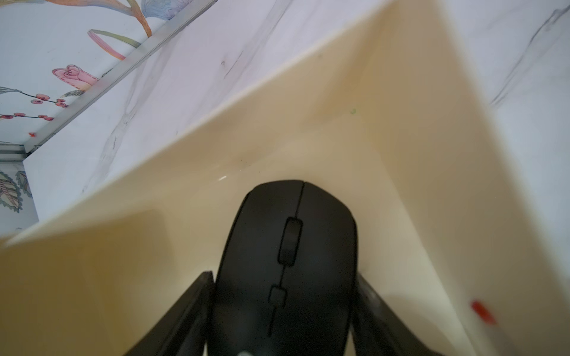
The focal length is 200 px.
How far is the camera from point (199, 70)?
0.288 metres

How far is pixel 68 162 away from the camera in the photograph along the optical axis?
37.9 centimetres

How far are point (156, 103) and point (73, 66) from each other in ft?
0.543

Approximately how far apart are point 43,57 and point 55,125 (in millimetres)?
177

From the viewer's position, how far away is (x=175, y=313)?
6.8 centimetres

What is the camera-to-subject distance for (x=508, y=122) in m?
0.190

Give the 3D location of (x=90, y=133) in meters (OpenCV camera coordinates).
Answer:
(-0.340, -0.063, 0.359)

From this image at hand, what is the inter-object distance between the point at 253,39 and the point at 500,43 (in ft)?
0.854

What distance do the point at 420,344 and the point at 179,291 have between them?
9.87 inches

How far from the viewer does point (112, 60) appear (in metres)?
0.347

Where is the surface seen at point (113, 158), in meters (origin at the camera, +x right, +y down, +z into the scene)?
(-0.286, -0.019, 0.344)

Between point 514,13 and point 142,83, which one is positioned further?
point 142,83

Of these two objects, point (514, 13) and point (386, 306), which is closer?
point (386, 306)

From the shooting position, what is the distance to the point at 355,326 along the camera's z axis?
8.6 cm

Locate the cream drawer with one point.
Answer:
(401,148)

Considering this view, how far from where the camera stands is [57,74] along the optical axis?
333 mm

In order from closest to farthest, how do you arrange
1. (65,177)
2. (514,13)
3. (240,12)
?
(514,13) < (240,12) < (65,177)

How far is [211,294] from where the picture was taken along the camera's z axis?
8.7 cm
